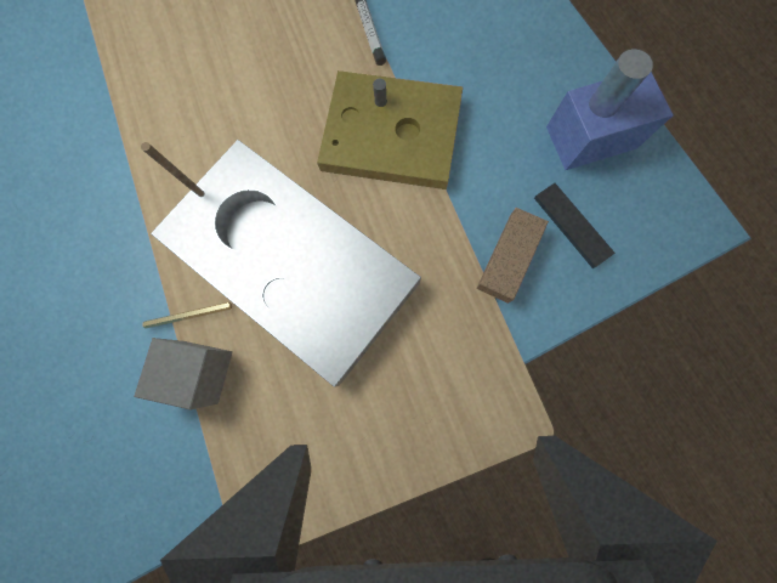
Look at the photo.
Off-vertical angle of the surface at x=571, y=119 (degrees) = 0
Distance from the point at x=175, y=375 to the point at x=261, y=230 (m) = 0.13
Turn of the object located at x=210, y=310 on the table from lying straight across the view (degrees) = 13
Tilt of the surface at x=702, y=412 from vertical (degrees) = 90
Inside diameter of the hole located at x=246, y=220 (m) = 0.05
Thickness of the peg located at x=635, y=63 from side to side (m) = 0.02
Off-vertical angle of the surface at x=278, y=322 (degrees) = 90
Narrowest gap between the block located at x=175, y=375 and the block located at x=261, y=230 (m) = 0.03
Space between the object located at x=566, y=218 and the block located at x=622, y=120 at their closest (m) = 0.02
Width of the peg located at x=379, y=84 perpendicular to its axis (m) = 0.01
